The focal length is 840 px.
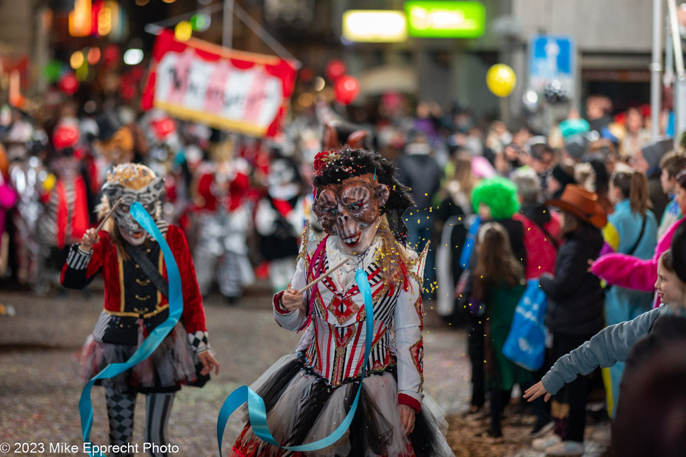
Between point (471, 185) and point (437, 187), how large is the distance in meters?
0.52

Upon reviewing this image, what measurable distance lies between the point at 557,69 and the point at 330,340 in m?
13.8

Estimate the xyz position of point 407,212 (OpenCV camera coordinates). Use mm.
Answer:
(297, -74, 3879)

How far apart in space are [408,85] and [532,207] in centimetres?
2538

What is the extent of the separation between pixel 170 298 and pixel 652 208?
3946 millimetres

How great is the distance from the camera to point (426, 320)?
920cm

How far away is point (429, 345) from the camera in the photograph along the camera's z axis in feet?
28.2

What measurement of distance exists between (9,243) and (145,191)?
7.80m

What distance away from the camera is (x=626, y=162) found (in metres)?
8.22

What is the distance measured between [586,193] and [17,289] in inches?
332

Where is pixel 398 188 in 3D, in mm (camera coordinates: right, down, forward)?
(243, -177, 3709)

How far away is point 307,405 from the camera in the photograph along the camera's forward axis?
11.3ft

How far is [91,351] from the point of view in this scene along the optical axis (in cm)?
444

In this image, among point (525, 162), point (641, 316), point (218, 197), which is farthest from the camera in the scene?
point (218, 197)

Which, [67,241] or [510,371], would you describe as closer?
[510,371]

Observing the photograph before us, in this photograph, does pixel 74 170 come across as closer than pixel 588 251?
No

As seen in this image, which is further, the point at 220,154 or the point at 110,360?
the point at 220,154

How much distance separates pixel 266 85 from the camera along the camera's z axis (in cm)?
1123

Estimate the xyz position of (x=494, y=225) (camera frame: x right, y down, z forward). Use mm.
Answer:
(1063, -19, 5938)

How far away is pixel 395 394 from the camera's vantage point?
3.46 m

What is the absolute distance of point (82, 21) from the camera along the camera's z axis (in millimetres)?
39594

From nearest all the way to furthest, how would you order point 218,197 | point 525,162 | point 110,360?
point 110,360 → point 525,162 → point 218,197

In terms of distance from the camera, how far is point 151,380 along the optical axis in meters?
4.39
